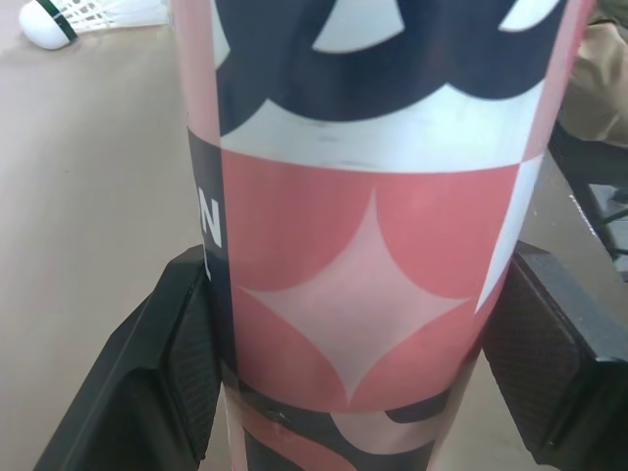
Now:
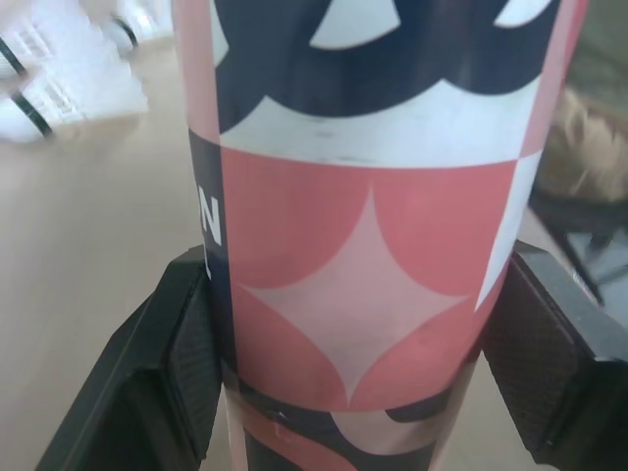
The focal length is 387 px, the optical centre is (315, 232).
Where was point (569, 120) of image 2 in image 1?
[607, 56]
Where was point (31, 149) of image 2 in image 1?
[58, 55]
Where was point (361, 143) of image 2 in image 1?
moved
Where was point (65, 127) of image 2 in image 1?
[88, 34]
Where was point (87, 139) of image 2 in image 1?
[111, 48]
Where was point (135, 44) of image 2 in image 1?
out of view
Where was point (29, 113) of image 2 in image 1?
[54, 17]
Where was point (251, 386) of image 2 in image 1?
on the gripper
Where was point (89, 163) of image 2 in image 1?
[114, 71]
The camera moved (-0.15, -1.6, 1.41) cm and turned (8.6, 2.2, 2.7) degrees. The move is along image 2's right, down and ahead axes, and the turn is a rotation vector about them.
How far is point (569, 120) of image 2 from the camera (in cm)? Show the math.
Match in image 1: (607, 56)
Lens distortion: small
Corrected for the turn = (607, 56) rotated by (-8.6, -2.2, -2.7) degrees = (563, 114)
Shift in x = 563 - 569 = -6 px, too small to triangulate
Depth by eye ≈ 74.6 cm
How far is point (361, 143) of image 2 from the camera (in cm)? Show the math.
Match in image 1: it moved, so can't triangulate
Depth by eye ≈ 5.0 cm
